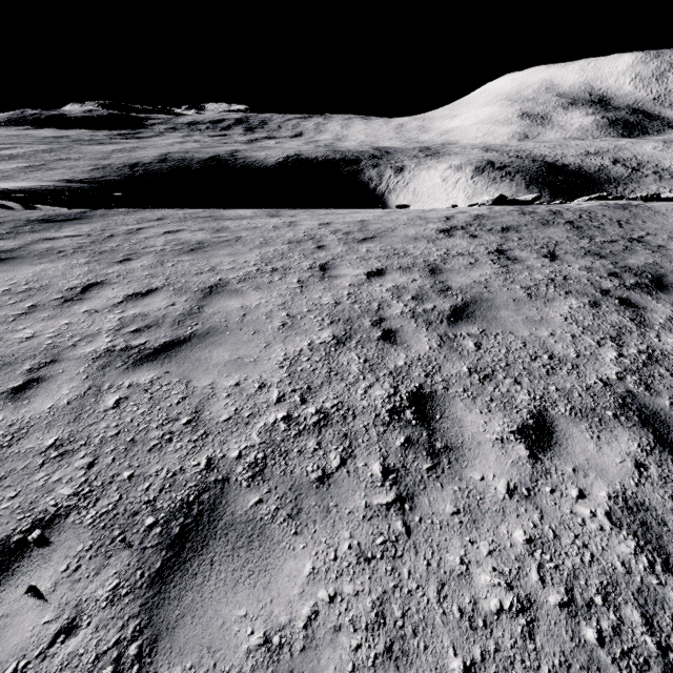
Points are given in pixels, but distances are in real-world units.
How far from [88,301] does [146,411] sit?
3174 millimetres

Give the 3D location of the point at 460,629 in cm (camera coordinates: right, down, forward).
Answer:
(68, 162, 186)

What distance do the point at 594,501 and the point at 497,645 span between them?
1.34 m

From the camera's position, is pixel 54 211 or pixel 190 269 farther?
pixel 54 211

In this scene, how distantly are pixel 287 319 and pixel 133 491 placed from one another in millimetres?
2840

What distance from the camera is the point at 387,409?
3305 millimetres

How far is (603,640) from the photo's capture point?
1.82m

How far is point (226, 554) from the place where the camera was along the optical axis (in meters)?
2.17

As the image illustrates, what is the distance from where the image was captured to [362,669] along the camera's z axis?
172 centimetres

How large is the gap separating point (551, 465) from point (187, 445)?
121 inches

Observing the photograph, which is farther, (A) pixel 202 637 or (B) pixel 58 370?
(B) pixel 58 370

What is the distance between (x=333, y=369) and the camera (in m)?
3.85

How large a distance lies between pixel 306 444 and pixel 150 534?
1257mm

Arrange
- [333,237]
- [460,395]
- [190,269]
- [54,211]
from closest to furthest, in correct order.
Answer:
[460,395], [190,269], [333,237], [54,211]

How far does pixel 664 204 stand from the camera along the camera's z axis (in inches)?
515

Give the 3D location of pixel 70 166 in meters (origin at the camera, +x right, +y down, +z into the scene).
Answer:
(-61.55, -39.37, 78.00)

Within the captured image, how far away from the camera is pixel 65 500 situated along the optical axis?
8.13 ft

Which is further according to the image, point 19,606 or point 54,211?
point 54,211

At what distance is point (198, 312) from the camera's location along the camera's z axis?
501cm

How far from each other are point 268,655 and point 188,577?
653mm

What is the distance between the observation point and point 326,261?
7023mm

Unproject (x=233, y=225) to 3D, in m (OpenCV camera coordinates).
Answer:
(-2.92, -3.16, 9.59)

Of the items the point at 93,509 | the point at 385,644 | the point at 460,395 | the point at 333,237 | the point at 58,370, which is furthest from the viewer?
the point at 333,237
